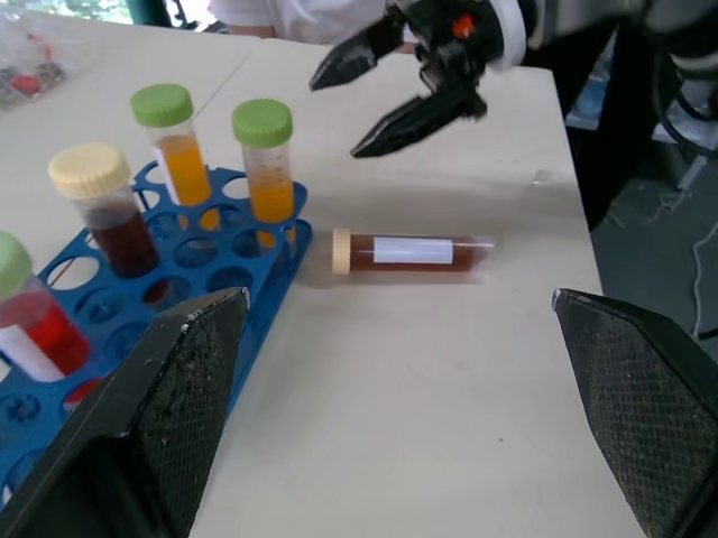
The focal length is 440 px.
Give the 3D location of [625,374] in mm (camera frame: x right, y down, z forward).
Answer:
(45, 18, 75)

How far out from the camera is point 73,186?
21.2 centimetres

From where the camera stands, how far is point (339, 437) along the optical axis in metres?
0.25

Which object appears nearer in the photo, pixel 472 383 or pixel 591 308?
pixel 591 308

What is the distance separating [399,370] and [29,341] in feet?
0.63

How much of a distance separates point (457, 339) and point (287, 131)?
0.17m

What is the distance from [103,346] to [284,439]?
108 millimetres

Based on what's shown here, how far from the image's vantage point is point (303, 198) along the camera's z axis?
1.040 feet

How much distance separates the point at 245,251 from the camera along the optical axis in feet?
0.97

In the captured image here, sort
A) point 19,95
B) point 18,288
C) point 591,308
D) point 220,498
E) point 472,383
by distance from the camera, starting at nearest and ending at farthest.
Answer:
point 591,308
point 18,288
point 220,498
point 472,383
point 19,95

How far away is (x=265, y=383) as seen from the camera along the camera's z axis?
0.882 ft

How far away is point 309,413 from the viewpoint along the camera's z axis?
0.26 meters

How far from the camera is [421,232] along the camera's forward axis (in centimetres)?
36.3

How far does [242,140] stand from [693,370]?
9.39 inches

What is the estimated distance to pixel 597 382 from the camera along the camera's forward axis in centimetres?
8.5

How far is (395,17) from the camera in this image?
290 millimetres

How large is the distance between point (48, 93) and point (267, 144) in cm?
40.2

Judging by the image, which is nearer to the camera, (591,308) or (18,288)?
(591,308)

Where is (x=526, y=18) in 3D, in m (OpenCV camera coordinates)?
(0.098, -0.147, 0.258)

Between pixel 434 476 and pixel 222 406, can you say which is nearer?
pixel 222 406

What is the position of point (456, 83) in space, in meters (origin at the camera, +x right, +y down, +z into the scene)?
(0.058, -0.112, 0.265)

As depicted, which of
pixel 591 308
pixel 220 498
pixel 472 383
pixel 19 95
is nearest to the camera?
pixel 591 308

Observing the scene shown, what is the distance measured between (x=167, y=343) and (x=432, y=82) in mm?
267
